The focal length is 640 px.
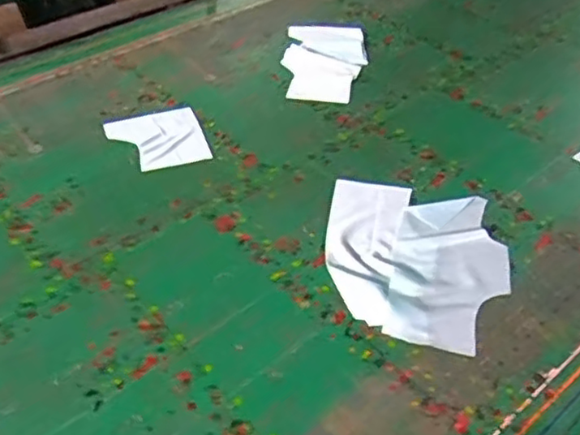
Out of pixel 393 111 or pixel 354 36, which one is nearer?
pixel 393 111

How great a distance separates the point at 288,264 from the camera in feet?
2.742

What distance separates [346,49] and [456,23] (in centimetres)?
36.8

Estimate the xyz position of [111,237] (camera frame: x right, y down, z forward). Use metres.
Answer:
(-0.244, 0.027, 0.869)

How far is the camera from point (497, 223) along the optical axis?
89.1 centimetres

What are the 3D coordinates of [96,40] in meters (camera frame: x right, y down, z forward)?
(-0.397, -0.364, 1.304)

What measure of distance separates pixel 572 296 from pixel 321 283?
1.025 feet

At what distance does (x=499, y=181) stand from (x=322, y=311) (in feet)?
1.347

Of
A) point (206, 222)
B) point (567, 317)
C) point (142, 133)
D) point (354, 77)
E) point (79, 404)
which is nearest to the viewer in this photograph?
point (79, 404)

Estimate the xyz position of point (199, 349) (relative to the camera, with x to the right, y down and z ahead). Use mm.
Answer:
(-106, 153, 739)

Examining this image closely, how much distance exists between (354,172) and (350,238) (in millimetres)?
162

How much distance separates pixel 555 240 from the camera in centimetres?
86.5

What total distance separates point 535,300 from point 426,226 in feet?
0.573

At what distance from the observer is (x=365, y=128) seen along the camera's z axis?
1061mm

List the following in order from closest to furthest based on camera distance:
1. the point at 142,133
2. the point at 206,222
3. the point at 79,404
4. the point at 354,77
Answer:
the point at 79,404, the point at 206,222, the point at 142,133, the point at 354,77

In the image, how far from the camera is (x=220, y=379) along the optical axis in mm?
712

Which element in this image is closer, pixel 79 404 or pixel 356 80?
pixel 79 404

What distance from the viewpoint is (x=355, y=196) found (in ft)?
3.046

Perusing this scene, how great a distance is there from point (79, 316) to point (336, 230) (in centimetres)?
35.0

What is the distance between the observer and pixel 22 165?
0.984 meters

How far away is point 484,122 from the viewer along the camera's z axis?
41.18 inches

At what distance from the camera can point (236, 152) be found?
1.024 m

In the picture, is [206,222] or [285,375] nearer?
[285,375]
